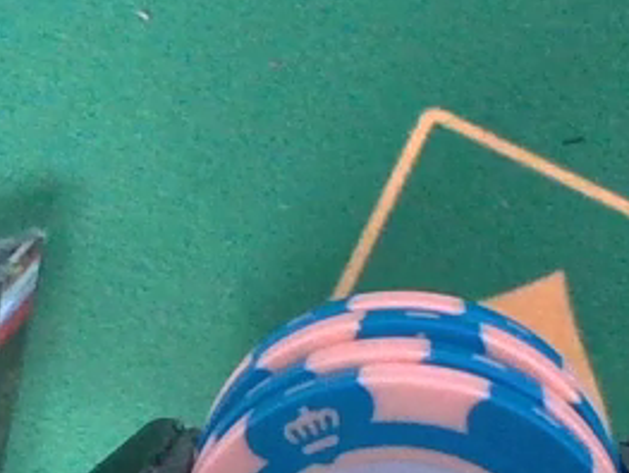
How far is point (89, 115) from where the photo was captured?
0.11 metres

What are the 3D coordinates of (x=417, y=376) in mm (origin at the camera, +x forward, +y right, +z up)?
(73, 8, -11)

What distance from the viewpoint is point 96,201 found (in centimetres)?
10.9

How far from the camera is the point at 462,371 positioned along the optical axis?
75 millimetres

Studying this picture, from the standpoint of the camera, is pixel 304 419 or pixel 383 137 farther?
pixel 383 137

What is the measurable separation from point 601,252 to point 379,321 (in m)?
0.03

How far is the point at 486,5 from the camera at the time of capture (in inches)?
3.85

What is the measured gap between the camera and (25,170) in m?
0.11

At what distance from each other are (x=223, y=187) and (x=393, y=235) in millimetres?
20

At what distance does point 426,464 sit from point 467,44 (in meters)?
0.05

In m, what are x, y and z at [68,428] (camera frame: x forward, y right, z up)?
(0.114, -0.028, -0.022)

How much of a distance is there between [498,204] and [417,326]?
25 millimetres

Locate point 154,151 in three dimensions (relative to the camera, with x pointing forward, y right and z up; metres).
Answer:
(0.106, -0.018, 0.010)

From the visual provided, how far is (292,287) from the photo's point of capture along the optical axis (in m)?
0.11

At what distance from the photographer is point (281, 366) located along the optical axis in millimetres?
82

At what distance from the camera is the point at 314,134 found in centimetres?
10.3

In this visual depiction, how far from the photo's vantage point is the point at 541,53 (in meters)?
0.10

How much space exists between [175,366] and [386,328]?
0.04 meters

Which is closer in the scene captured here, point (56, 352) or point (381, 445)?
point (381, 445)
